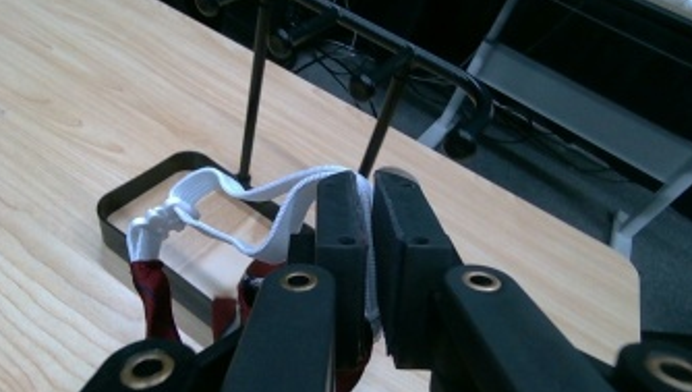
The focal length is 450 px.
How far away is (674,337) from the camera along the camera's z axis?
1242 millimetres

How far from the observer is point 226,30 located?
170.3 cm

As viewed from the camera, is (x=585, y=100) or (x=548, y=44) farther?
(x=548, y=44)

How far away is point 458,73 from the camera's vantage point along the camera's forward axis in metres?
0.217

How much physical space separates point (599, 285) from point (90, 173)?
46.3cm

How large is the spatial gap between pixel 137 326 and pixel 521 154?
1.791 meters

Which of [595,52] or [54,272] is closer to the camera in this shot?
[54,272]

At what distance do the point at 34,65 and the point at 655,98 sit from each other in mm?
1870

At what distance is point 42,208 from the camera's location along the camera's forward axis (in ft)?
1.040

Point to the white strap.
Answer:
(241,200)

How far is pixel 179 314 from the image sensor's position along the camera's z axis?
292 millimetres

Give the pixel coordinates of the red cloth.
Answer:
(152, 297)

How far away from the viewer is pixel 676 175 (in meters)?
1.454

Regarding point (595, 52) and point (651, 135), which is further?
point (595, 52)

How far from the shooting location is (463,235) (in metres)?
0.427

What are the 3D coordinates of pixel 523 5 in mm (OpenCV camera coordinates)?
(571, -618, 1476)

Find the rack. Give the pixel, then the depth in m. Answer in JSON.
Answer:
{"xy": [303, 30], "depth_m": 0.209}

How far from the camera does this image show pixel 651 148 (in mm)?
1483

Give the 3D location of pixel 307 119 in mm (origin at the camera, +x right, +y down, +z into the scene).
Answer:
(-42, -83, 487)

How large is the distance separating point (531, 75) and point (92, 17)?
4.614 feet
